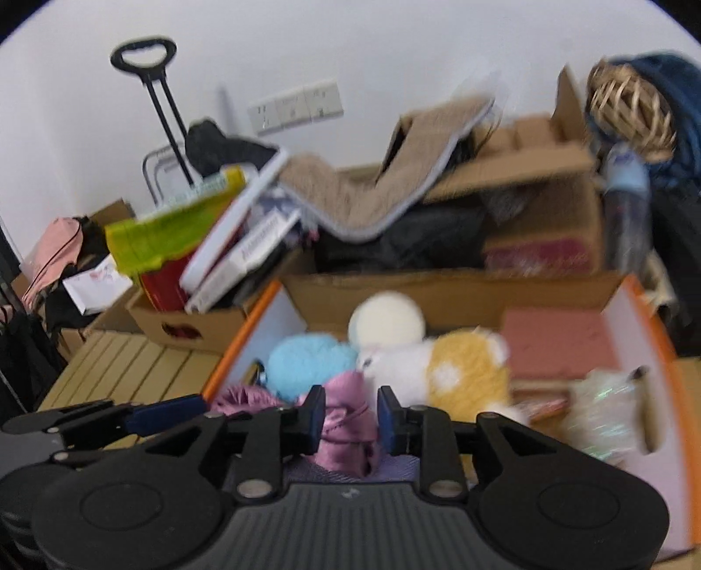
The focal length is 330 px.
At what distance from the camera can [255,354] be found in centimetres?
26.9

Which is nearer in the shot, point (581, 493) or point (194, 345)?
point (581, 493)

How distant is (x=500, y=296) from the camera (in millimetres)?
246

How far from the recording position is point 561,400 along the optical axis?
0.19m

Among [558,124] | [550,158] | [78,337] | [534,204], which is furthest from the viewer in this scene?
[78,337]

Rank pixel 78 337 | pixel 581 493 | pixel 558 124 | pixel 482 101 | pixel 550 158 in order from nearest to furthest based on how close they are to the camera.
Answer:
1. pixel 581 493
2. pixel 550 158
3. pixel 482 101
4. pixel 558 124
5. pixel 78 337

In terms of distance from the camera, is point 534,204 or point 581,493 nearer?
point 581,493

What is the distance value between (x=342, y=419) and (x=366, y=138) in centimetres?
72.4

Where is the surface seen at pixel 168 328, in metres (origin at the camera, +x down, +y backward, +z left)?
(0.014, -0.360, 0.227)

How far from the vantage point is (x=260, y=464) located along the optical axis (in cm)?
6.5

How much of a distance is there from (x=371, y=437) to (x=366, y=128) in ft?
2.41

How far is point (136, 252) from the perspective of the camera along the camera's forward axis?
0.29 metres

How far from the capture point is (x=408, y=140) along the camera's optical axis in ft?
1.28

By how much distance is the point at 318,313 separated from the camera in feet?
1.04

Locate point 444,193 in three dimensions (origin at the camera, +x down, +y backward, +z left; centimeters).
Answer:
(-13.0, -31.7, -9.8)

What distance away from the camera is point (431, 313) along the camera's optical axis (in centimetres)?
27.5

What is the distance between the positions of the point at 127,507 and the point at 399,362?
0.622ft

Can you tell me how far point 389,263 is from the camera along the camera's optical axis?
0.31 meters

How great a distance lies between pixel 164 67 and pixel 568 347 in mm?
868

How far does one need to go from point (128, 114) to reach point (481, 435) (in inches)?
50.82

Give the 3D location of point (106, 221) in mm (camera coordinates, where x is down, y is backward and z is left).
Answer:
(-429, -1104, 1094)

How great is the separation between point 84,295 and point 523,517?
0.91m

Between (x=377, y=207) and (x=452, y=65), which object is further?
(x=452, y=65)
